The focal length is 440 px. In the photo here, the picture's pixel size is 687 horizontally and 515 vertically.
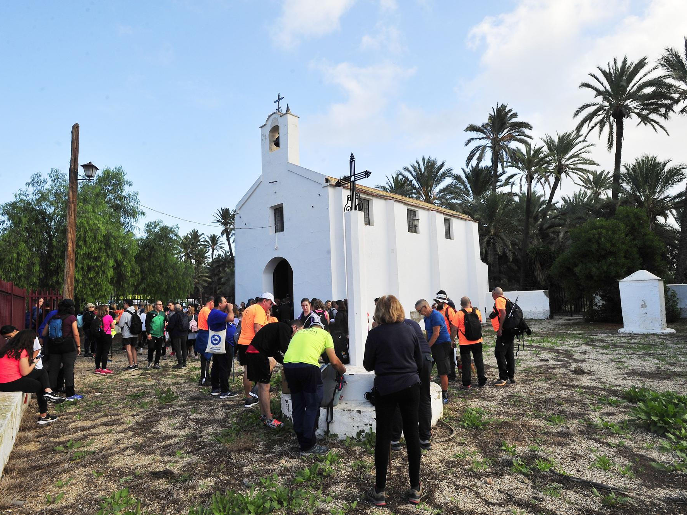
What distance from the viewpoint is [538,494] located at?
12.9ft

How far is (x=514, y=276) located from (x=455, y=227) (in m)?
12.5

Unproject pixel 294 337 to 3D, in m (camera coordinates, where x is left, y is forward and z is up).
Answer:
(0.57, 5.14, -0.94)

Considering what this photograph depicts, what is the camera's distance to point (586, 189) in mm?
33338

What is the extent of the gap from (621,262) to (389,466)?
759 inches

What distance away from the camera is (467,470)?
4.50 m

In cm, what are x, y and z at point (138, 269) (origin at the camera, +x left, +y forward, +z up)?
(1020, 2178, -62)

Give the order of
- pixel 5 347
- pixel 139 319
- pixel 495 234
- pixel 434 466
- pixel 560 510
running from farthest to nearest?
pixel 495 234
pixel 139 319
pixel 5 347
pixel 434 466
pixel 560 510

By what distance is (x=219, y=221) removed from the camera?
165ft

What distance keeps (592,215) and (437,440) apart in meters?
28.8

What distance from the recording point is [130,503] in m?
3.89

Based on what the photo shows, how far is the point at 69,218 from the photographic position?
42.8 ft

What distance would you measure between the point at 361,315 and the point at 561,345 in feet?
25.4

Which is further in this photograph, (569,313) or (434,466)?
(569,313)

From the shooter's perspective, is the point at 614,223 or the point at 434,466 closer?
the point at 434,466

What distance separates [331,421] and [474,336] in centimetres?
341

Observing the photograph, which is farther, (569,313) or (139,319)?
(569,313)

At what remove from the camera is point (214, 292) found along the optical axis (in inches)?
1962

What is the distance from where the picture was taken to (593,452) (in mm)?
4841

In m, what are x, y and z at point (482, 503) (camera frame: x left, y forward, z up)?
(-1.20, 3.79, -2.12)

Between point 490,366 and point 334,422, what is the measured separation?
19.5 feet

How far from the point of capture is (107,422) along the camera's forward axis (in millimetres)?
6596

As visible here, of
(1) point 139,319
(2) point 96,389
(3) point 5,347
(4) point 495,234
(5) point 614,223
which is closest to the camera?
(3) point 5,347
